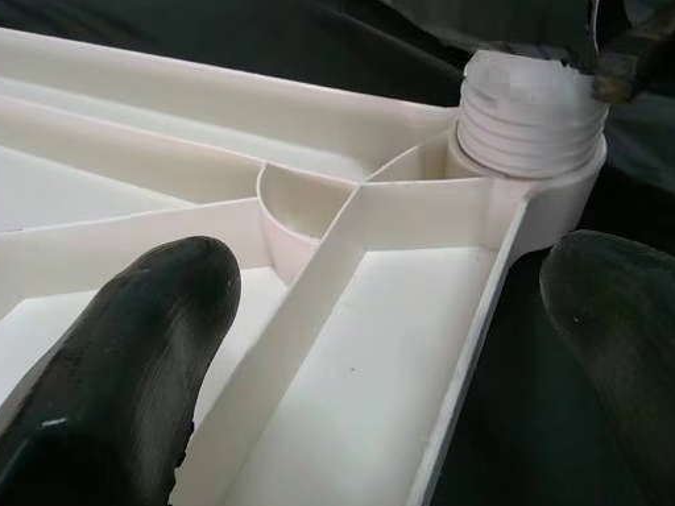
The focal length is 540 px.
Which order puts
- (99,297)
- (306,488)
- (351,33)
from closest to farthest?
(99,297), (306,488), (351,33)

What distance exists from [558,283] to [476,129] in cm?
10.4

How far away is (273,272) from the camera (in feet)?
0.635

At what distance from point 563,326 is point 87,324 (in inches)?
3.01

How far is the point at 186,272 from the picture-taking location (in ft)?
0.270

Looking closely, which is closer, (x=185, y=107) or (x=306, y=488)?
(x=306, y=488)

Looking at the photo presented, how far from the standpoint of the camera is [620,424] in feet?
0.252

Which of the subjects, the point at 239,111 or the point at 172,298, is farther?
the point at 239,111

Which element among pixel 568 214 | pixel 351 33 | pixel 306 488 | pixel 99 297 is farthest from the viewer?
pixel 351 33

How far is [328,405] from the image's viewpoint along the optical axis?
0.158 metres

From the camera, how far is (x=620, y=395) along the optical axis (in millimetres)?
77

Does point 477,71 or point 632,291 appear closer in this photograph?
point 632,291

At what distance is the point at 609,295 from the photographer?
0.260 feet

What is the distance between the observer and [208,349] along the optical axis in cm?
9.1

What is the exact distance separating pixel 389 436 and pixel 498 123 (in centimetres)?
10.6

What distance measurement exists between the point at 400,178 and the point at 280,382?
89 millimetres

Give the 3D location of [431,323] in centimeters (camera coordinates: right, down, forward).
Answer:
(3.0, 2.2, 17.3)

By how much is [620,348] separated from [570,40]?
0.270 ft

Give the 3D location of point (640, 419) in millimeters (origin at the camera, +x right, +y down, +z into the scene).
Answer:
(41, 22, 72)

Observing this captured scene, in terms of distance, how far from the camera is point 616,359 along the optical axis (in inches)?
3.11

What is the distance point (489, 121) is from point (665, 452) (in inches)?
5.25

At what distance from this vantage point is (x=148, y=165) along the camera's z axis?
0.759ft

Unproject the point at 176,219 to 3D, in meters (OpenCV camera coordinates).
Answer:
(-0.054, -0.011, 0.181)
